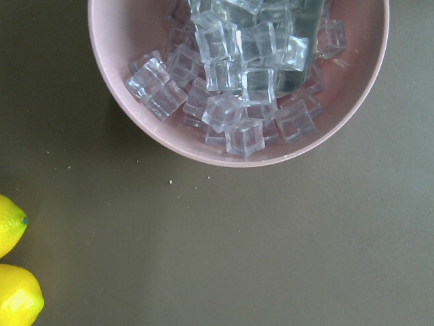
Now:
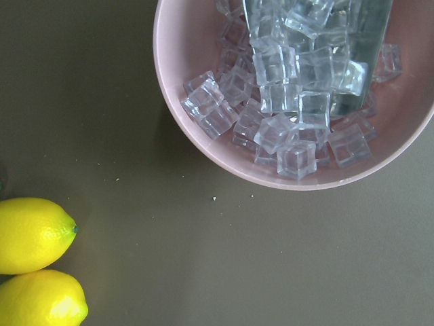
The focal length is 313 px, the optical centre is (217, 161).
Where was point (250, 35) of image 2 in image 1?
[192, 11]
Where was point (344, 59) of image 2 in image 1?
[285, 34]
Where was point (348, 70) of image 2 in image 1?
[290, 45]
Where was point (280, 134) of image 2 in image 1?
[226, 112]
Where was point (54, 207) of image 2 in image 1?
[1, 199]
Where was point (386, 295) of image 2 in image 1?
[341, 265]
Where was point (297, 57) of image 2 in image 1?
[238, 33]
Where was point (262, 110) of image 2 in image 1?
[208, 88]
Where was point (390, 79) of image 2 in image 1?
[335, 55]
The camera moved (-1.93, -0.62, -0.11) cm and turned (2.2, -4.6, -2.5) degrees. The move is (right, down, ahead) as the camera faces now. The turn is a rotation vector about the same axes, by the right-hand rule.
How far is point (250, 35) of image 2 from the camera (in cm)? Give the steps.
In image 1: (192, 11)
Lens distortion: small
With the camera's turn undone = (192, 11) rotated by (-2.2, 4.6, 2.5) degrees = (224, 25)
Shift in x = 224 − 250 = -26 px
Pixels from centre = 224 − 217 = 7 px
Depth = (focal length × move right − pixels from centre × move ahead) / shift = (313 × (-1.93) − 7 × (-0.11)) / (-26) = (-604.09 − (-0.77)) / (-26) = -603.32 / (-26) = 23.2 cm
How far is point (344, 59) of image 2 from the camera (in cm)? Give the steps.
In image 1: (285, 34)
Lens distortion: small
With the camera's turn undone = (285, 34) rotated by (-2.2, 4.6, 2.5) degrees = (316, 49)
Shift in x = 316 − 344 = -28 px
Pixels from centre = 316 − 217 = 99 px
Depth = (focal length × move right − pixels from centre × move ahead) / shift = (313 × (-1.93) − 99 × (-0.11)) / (-28) = (-604.09 − (-10.89)) / (-28) = -593.2 / (-28) = 21.2 cm
